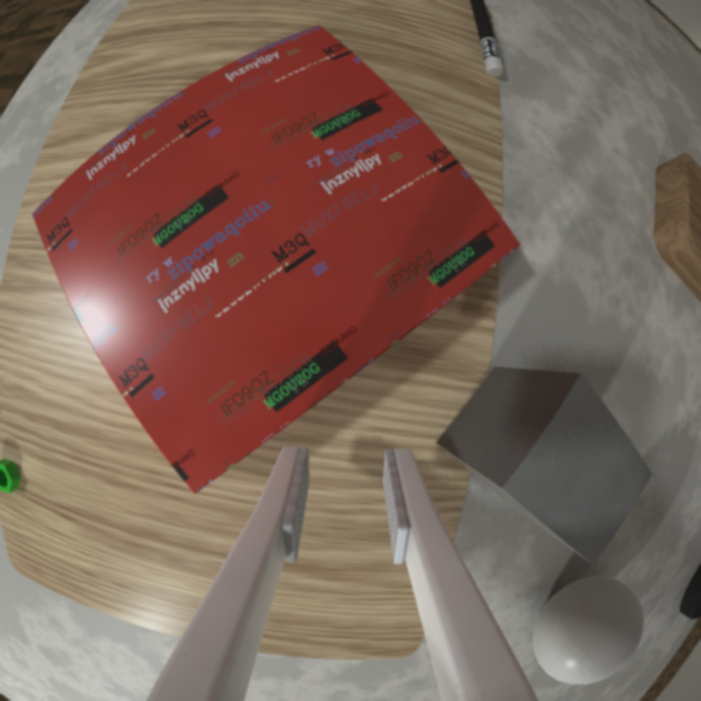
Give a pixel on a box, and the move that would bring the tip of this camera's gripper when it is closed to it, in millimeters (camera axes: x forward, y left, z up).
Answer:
[263,245], offset (-2, 26, 70)

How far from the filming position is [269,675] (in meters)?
0.140

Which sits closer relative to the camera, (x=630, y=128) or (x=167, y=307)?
(x=167, y=307)

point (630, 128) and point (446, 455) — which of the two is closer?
point (446, 455)

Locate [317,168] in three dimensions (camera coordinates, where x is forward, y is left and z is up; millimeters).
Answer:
(110, 11, 62)

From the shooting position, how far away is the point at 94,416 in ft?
0.431

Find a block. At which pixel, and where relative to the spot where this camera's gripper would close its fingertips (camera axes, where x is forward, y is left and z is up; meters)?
(551, 455), offset (-0.016, -0.062, 0.005)

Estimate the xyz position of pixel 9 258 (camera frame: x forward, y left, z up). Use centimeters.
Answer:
(12.4, 18.2, 4.9)

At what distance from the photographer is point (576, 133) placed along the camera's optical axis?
0.163m

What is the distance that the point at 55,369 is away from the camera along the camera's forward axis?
0.422ft

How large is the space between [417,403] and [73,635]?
26.1 cm

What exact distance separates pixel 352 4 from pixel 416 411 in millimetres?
240

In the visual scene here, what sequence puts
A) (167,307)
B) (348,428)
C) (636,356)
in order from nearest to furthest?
1. (167,307)
2. (348,428)
3. (636,356)

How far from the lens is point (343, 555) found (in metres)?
0.145

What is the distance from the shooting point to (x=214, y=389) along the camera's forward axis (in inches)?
4.17

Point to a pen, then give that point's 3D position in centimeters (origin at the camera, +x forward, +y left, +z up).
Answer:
(487, 39), at (14.6, -8.3, 18.7)

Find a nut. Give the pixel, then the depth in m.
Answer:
[11, 476], 0.117 m

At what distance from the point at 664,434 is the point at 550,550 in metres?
0.114

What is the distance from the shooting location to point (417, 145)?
11.4cm

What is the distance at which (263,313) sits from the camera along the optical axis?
0.354 ft

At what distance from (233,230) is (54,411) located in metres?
0.126

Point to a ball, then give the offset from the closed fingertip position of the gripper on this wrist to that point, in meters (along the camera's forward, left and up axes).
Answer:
(588, 630), offset (-0.001, -0.119, -0.102)
